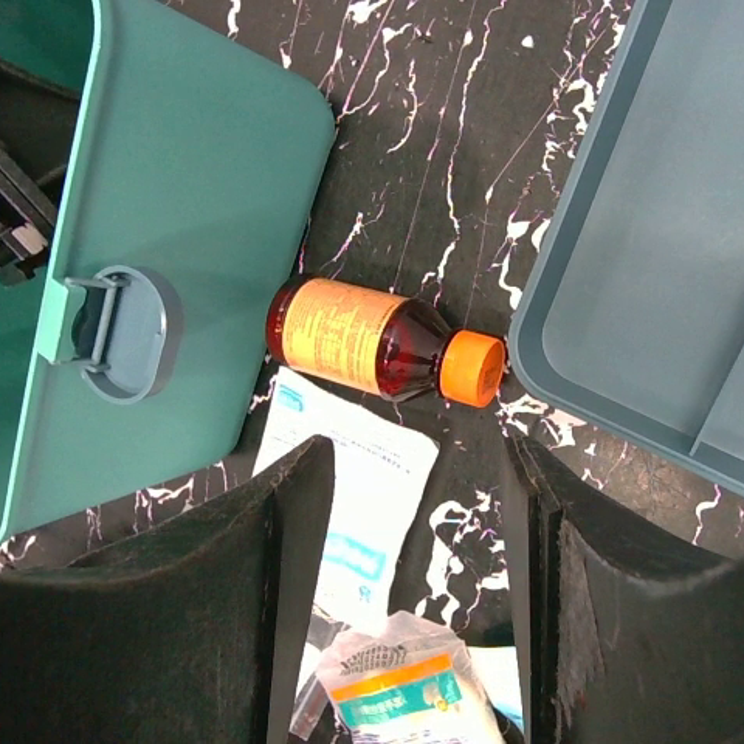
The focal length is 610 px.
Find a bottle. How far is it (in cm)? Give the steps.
Pixel: (383, 344)
Endpoints: (267, 319), (503, 372)
Size in pixels = sqrt((503 - 267)^2 + (372 - 319)^2) = 242 px
Physical size ≈ 10.3 cm
Depth = focal length * physical size / size in pixels = 610 * 10.3 / 242 = 26.0 cm
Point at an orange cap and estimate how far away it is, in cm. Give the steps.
Pixel: (473, 355)
Endpoints: (464, 402), (480, 334)
Size in pixels = sqrt((480 - 464)^2 + (402 - 334)^2) = 70 px
Physical size ≈ 2.7 cm
Depth = focal length * physical size / size in pixels = 610 * 2.7 / 70 = 23.5 cm
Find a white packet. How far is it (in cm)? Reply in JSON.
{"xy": [402, 685], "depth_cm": 28.4}
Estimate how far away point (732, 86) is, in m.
0.214
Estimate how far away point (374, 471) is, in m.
0.281
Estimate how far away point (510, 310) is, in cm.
26.1
